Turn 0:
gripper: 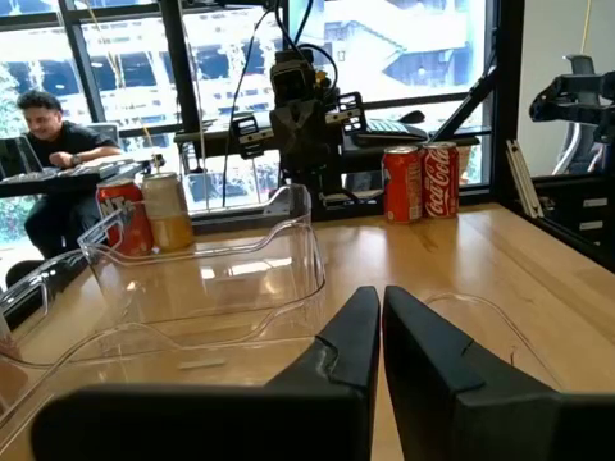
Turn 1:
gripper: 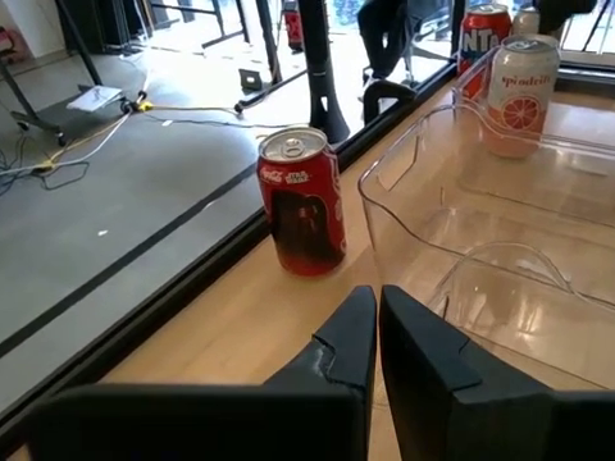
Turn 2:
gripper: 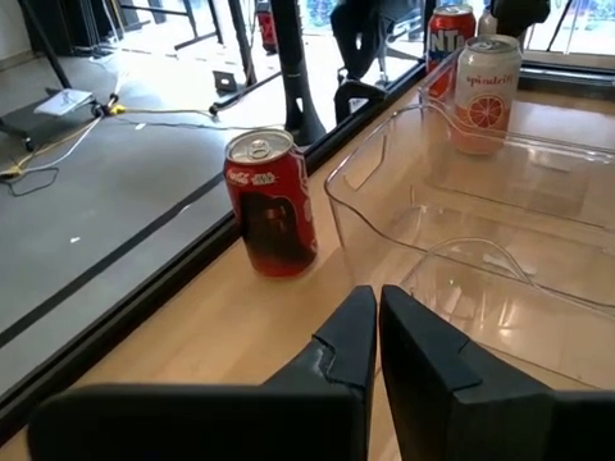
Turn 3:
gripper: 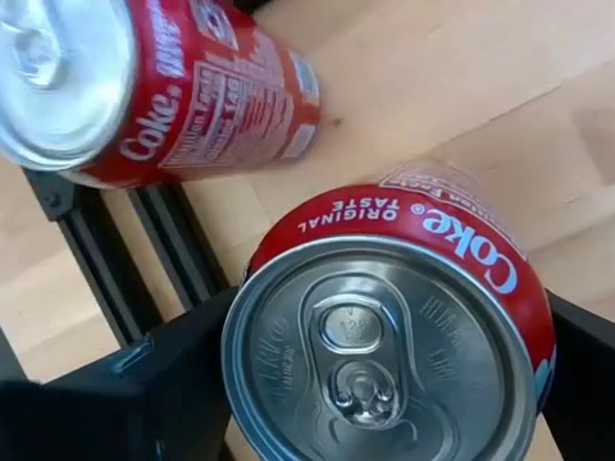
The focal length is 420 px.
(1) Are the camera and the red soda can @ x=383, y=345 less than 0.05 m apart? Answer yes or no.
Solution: no
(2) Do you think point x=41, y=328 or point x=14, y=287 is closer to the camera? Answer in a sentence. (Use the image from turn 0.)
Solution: Point x=41, y=328 is closer.
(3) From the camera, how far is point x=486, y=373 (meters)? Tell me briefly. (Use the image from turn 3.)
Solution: About 0.060 m from the camera.
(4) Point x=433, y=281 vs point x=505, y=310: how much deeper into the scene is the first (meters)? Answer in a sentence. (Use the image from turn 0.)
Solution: It's 0.079 m deeper.
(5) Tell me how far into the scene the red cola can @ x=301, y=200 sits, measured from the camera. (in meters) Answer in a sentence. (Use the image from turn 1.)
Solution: I'd say 0.323 m.
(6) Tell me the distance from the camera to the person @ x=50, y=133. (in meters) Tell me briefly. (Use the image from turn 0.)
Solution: 2.410 m from the camera.
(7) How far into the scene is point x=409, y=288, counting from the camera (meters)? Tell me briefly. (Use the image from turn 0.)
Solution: About 0.488 m from the camera.
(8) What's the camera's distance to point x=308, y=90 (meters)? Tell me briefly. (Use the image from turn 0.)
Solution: Close to 0.574 m.
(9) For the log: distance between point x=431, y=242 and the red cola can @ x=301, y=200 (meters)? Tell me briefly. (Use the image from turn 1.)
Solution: approx 0.144 m
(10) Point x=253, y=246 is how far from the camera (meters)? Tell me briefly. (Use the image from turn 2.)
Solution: About 0.360 m.
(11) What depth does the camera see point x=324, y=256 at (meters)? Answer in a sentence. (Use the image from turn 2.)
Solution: It's roughly 0.395 m from the lens.
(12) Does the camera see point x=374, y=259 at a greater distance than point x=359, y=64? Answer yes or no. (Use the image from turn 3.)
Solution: no
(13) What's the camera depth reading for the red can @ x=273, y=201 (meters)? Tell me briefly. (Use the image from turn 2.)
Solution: Looks like 0.324 m.
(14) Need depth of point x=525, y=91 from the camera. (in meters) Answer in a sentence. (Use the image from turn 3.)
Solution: Point x=525, y=91 sits about 0.164 m away.
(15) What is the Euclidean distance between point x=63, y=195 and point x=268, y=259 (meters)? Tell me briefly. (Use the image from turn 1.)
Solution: Estimated: 2.432 m.
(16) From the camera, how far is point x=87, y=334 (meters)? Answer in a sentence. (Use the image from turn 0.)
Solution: That's 0.471 m.
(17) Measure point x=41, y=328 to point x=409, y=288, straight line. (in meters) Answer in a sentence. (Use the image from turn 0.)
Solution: I get 0.434 m.
